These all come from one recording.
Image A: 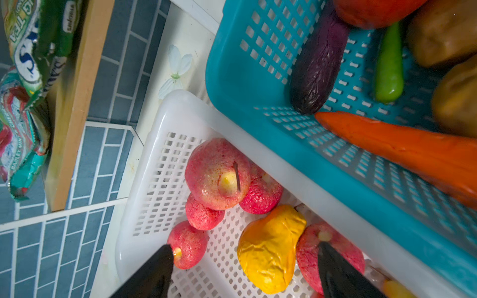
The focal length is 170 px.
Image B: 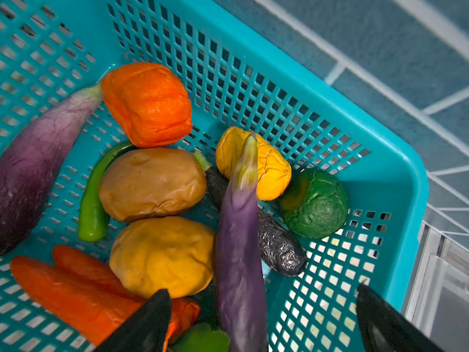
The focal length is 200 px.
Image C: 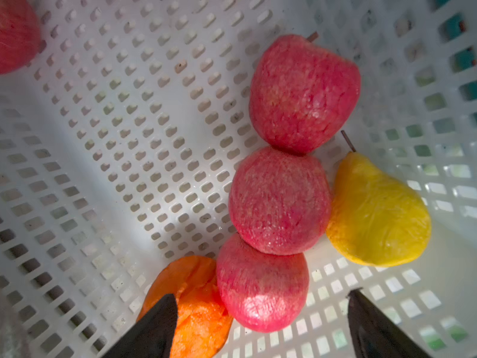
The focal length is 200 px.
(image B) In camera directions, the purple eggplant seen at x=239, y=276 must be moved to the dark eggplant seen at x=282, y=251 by 4 cm to the right, 1 cm up and 3 cm forward.
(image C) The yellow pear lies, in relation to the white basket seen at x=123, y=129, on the right side of it in the image.
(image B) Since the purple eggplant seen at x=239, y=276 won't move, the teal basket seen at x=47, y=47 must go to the right in the image to meet it.
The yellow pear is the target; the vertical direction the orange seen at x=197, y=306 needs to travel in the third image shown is up.
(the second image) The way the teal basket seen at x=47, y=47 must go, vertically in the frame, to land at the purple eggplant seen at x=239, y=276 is down.
